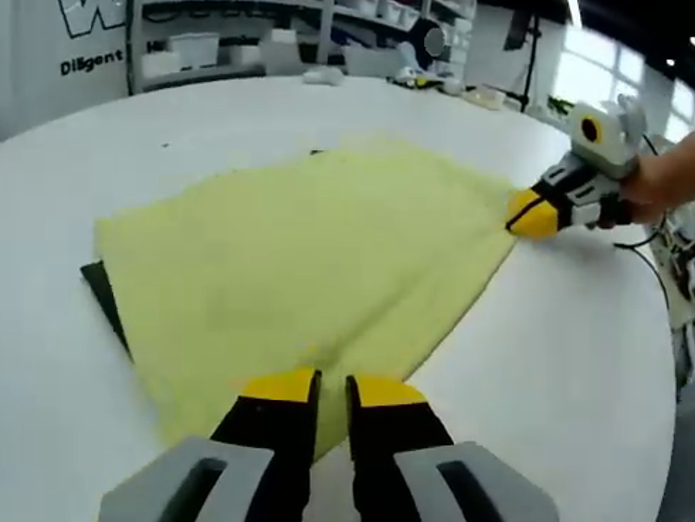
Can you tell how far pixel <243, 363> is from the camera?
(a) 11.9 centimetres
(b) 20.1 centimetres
a
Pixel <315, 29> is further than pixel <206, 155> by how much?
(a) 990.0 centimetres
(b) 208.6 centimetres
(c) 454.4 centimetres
b
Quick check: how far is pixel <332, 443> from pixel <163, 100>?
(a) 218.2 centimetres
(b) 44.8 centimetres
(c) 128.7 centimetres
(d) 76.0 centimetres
d
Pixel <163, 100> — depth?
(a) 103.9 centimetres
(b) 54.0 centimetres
b
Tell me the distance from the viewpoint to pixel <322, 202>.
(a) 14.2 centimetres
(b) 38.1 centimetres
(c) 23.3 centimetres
c
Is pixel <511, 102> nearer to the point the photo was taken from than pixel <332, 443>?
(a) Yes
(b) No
b
